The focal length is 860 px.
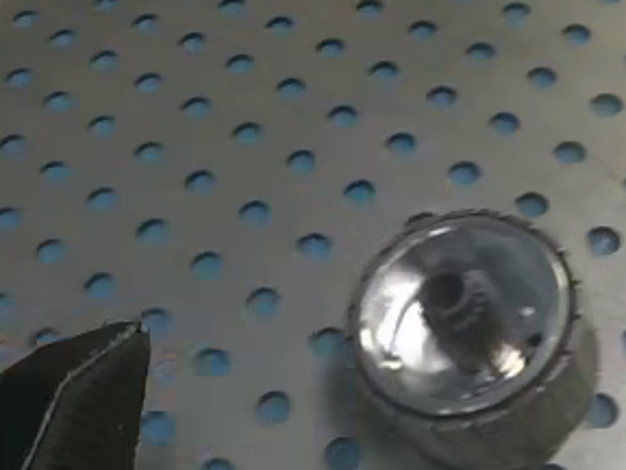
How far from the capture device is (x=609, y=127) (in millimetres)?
170

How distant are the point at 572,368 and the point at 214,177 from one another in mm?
87

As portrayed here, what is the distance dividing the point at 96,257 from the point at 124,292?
1.1 cm

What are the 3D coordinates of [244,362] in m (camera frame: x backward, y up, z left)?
(-0.151, -0.023, 0.012)

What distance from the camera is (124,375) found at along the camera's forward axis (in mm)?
93

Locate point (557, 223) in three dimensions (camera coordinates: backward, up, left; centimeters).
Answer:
(-15.9, 0.2, -4.6)

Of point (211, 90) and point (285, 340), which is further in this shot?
point (211, 90)

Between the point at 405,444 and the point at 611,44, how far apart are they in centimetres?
10.0

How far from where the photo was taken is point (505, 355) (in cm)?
11.8

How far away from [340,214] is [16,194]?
70 mm

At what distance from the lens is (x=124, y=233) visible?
171 millimetres

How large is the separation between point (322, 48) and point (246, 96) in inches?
0.87

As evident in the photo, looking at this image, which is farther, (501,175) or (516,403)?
(501,175)

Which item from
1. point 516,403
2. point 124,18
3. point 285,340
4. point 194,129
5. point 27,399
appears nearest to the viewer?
point 27,399

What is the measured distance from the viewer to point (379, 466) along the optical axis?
0.14 metres

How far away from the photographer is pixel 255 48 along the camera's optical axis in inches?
7.70

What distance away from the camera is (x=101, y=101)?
0.19 metres

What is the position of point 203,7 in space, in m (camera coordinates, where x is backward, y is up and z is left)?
(-0.206, 0.054, 0.026)

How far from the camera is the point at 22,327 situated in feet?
0.53

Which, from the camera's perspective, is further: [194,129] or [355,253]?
[194,129]

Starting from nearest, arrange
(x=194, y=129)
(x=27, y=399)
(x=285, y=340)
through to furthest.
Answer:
1. (x=27, y=399)
2. (x=285, y=340)
3. (x=194, y=129)

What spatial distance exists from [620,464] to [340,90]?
96 millimetres

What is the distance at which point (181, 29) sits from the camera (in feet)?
0.67
